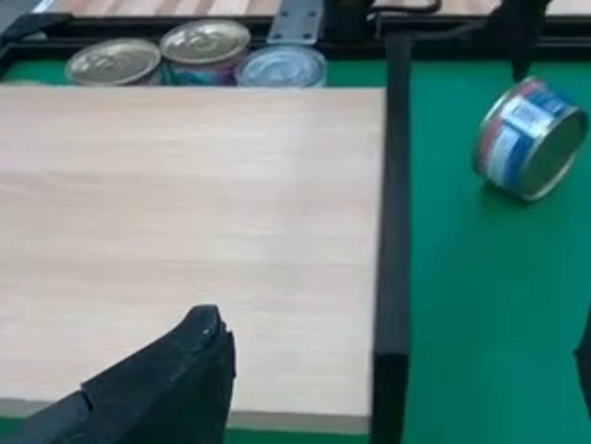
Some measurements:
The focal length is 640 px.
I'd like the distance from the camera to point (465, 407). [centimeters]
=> 36 cm
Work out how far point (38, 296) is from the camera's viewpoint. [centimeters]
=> 25 cm
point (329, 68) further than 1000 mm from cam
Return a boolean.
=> false
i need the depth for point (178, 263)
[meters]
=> 0.25 m
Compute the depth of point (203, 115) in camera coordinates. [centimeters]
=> 33 cm
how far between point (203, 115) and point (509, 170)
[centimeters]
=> 24 cm
